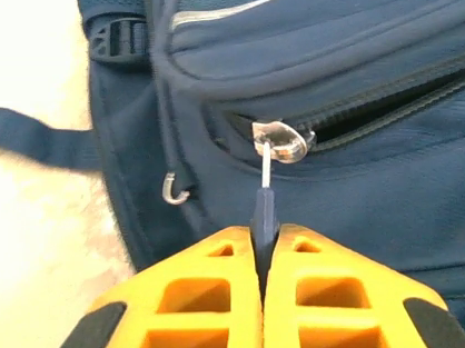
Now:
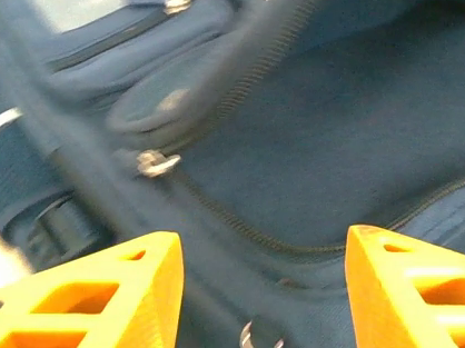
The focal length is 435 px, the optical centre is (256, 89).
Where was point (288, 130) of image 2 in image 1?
hidden
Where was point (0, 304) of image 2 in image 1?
on the gripper
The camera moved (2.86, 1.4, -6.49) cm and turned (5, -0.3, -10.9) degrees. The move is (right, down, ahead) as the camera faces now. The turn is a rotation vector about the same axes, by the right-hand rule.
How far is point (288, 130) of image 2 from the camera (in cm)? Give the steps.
Match in image 1: hidden, so can't triangulate
Depth ~ 22.0 cm
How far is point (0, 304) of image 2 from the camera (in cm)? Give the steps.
Match in image 1: it moves with the camera, so can't triangulate
Depth ~ 6.4 cm
